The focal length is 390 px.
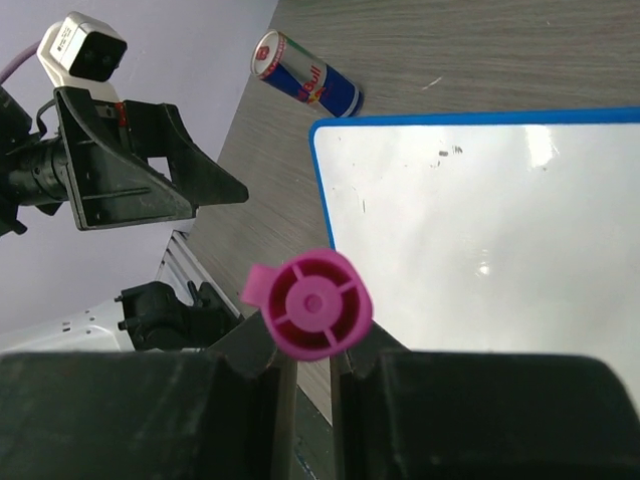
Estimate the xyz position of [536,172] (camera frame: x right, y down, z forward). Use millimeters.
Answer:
(104, -33, 188)

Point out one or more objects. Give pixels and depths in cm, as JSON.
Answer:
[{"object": "Red Bull can", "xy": [305, 74], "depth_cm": 42.4}, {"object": "pink cap", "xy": [311, 303], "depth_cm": 6.7}]

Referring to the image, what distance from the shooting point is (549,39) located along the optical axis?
1.077ft

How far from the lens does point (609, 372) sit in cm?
3.4

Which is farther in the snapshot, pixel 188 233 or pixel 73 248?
pixel 188 233

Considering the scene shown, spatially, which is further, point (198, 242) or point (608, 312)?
point (198, 242)

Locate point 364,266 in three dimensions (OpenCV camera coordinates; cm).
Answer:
(3.8, 2.3, 33.5)

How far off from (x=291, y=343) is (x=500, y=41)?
39.7 centimetres

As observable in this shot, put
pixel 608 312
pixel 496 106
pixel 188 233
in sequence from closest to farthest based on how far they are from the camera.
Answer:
pixel 608 312 < pixel 496 106 < pixel 188 233

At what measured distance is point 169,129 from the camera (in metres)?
0.37

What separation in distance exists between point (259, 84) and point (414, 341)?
541 mm

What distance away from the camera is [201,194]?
374 mm

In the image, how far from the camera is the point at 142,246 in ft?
2.67

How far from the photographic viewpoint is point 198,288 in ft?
2.29

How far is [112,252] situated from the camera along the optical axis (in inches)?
30.91

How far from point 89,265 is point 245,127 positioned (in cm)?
41.5

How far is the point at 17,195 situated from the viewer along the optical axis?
0.34m
